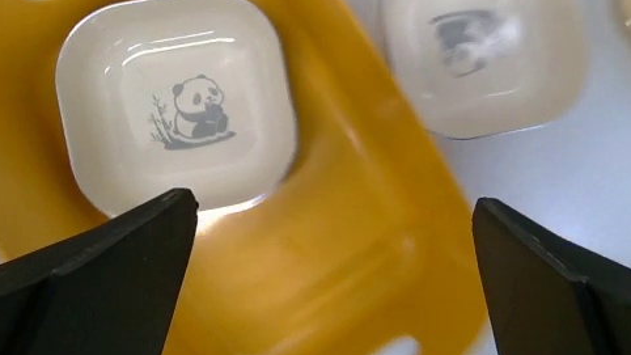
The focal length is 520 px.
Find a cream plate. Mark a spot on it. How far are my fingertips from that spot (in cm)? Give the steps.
Where the fingertips would meet: pixel (331, 204), depth ≈ 14.9 cm
Cream plate: pixel (173, 81), depth ≈ 34.3 cm
Ahead = object depth − fingertip depth = 34.3 − 14.9 = 19.4 cm
Right of the fingertips ≈ -11.3 cm
Down from the fingertips ≈ -6.0 cm
Distance = √(ahead² + right² + down²) = √(19.4² + (-11.3)² + (-6.0)²) = 23.2 cm
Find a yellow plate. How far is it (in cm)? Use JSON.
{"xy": [354, 260], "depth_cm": 37.7}
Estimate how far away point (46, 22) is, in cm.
31.4
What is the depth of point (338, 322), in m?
0.372
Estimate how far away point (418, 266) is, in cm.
37.5
